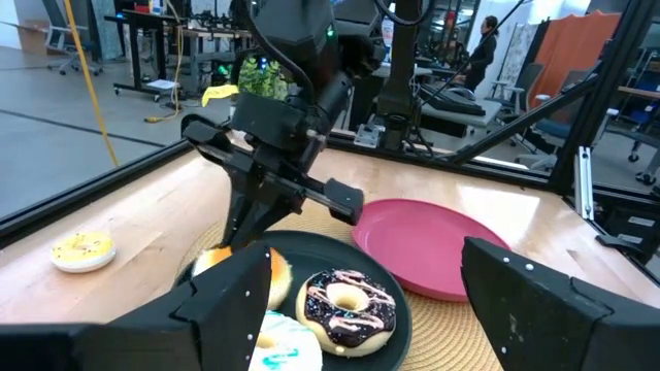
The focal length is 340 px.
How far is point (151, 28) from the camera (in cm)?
382.2
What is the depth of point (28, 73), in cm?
430.9
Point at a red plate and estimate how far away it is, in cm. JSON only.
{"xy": [410, 232], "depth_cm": 44.4}
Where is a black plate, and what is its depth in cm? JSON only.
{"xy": [315, 253], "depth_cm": 35.7}
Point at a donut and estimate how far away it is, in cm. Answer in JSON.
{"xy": [344, 304], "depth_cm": 27.6}
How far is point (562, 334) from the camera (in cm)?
6.5
